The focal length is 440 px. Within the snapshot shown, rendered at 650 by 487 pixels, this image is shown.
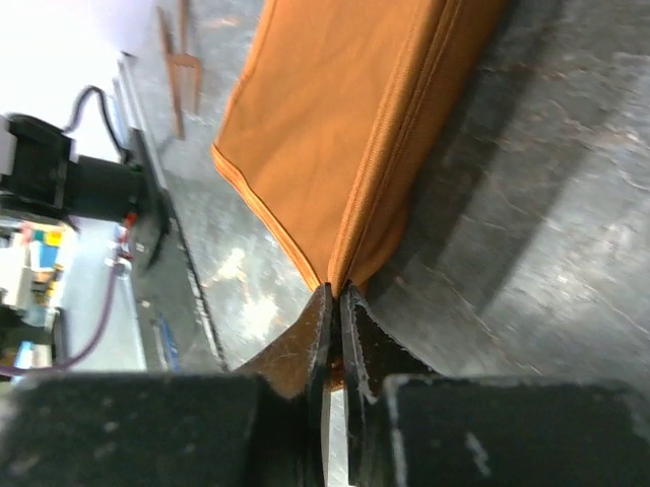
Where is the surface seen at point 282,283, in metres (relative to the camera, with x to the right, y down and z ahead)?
(-0.023, 0.023, 0.250)

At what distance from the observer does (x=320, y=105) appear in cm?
23.4

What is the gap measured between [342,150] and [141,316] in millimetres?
302

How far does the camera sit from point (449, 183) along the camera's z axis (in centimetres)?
16.7

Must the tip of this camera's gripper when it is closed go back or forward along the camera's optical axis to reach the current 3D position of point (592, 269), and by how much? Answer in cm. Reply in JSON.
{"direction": "back", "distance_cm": 2.6}

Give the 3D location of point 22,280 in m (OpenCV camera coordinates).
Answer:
(-0.834, 0.103, 1.238)

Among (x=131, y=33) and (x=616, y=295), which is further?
(x=131, y=33)

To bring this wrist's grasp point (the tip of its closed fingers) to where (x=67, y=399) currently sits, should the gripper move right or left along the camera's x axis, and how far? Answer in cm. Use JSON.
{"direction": "left", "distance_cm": 2.4}

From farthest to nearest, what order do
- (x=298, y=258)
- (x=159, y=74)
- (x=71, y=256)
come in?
(x=71, y=256)
(x=159, y=74)
(x=298, y=258)

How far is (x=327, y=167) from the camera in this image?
8.74 inches

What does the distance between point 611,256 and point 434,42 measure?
0.273ft

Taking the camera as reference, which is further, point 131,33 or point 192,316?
point 131,33

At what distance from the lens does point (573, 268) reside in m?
0.127

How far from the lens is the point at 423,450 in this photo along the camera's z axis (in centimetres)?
3.0

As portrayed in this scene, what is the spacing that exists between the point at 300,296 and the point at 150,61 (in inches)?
17.07

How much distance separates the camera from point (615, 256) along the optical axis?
119 mm

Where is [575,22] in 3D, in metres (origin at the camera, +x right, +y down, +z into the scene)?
(0.079, -0.070, 0.135)

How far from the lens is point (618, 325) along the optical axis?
0.382 ft

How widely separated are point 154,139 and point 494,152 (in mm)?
416

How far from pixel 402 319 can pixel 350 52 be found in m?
0.136

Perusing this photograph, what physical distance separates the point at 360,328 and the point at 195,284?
0.883 ft

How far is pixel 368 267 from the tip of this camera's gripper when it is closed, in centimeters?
2.3

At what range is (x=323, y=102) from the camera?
232mm

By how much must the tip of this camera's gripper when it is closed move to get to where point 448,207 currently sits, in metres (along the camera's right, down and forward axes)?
(0.043, -0.031, 0.017)

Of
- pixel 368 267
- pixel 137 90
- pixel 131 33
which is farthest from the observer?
pixel 131 33

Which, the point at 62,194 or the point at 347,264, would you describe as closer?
the point at 347,264

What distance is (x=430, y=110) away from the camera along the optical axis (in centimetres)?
15.3
